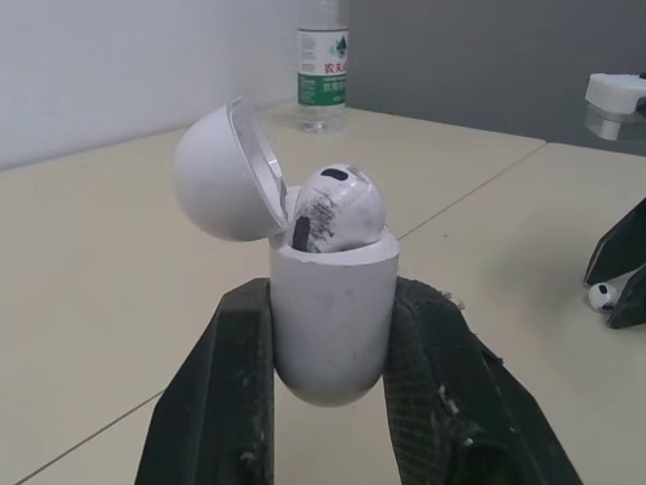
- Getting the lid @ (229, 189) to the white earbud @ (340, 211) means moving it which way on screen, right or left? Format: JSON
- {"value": "right"}
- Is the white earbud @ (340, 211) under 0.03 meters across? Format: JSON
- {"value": true}
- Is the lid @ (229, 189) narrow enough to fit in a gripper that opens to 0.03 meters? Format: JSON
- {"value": true}
